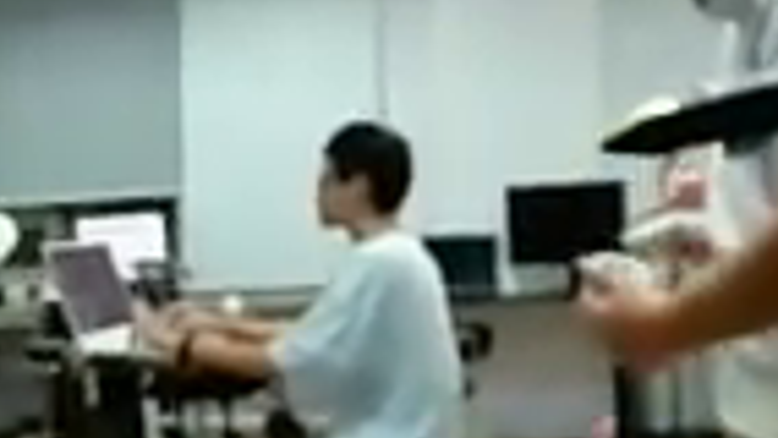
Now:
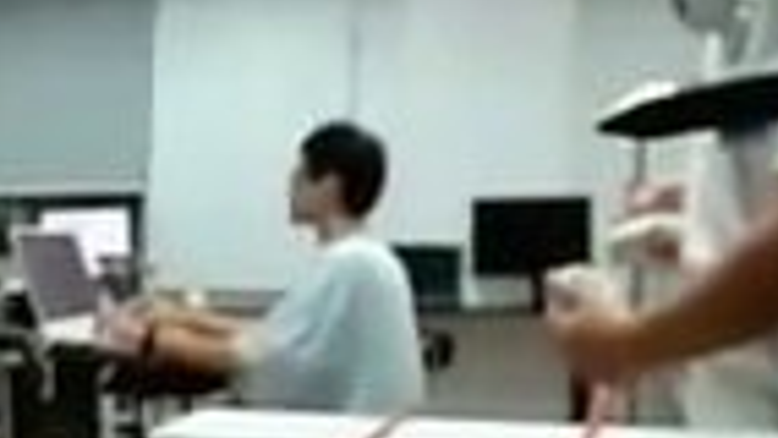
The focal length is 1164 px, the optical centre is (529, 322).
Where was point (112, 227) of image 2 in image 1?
[147, 231]
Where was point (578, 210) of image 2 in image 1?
[611, 195]
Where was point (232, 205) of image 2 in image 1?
[267, 203]
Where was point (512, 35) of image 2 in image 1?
[537, 21]
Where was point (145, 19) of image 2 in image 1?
[170, 22]
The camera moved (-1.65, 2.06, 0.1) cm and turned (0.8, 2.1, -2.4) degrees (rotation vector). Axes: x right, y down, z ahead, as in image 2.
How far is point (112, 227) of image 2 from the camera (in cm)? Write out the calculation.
Match in image 1: (147, 231)
Lens distortion: too large to triangulate
Estimated depth ≈ 540.3 cm
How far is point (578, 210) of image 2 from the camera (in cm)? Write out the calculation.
Match in image 1: (611, 195)
Lens distortion: small
With the camera's turn undone = (611, 195) rotated by (-0.8, -2.1, 2.4) degrees = (573, 214)
Parallax in x = 573 - 578 = -5 px, too small to triangulate
Estimated depth ≈ 481.3 cm
